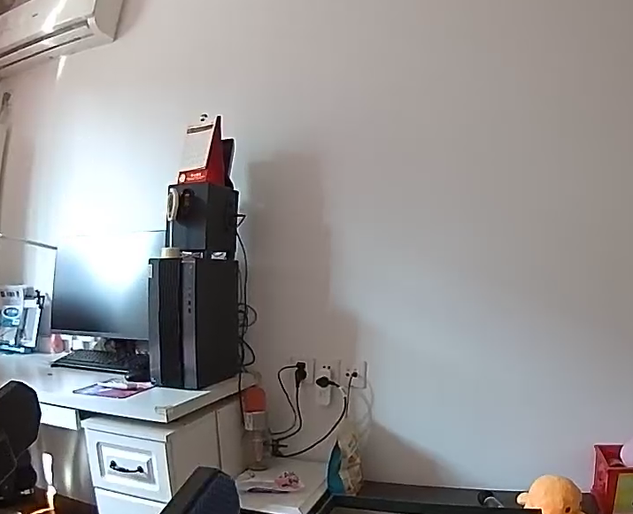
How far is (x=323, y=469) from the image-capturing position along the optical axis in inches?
63.61

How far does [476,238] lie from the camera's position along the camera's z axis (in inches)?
63.15

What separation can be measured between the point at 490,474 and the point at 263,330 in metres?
0.869

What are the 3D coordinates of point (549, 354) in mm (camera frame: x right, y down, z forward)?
(690, 289, 1505)

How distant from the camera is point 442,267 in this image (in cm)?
163.0

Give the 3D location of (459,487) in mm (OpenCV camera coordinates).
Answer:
(425, 721, 1558)

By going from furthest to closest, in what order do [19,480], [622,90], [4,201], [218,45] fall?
1. [4,201]
2. [218,45]
3. [19,480]
4. [622,90]

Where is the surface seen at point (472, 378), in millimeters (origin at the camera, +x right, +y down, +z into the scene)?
(466, 367, 1573)

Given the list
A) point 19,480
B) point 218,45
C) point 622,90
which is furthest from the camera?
point 218,45

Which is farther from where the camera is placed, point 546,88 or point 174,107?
point 174,107

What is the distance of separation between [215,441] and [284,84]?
1.188m

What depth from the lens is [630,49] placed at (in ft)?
4.900

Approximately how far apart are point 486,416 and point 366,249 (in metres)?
0.638

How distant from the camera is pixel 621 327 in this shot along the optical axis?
144.1 centimetres

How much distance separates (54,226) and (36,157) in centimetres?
37.5

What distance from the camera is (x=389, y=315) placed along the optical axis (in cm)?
167.0

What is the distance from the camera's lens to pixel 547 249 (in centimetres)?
153.3

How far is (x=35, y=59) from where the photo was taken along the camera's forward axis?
230.0 cm

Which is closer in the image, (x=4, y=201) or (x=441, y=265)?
(x=441, y=265)

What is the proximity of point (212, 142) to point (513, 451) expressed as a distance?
132.3cm

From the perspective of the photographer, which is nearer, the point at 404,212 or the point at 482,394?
the point at 482,394

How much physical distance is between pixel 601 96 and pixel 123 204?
5.735 feet

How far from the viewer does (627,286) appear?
1.445 m
